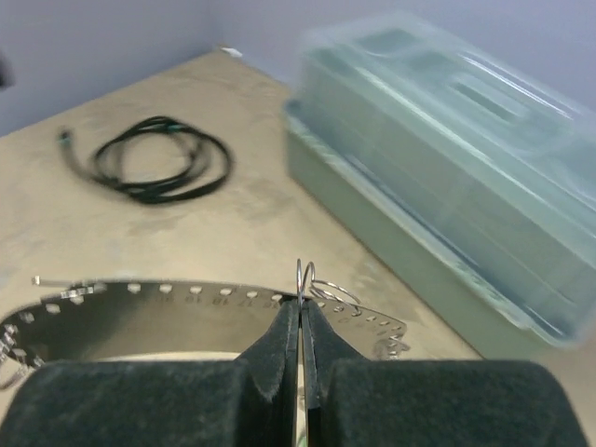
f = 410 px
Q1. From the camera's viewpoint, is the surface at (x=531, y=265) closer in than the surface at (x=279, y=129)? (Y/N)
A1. Y.

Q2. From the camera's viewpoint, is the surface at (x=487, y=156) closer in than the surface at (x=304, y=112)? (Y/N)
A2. Y.

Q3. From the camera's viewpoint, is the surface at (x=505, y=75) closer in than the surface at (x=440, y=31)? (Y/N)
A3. Y.

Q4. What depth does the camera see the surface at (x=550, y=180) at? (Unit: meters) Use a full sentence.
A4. From the look of it, the surface at (x=550, y=180) is 0.332 m from the camera.

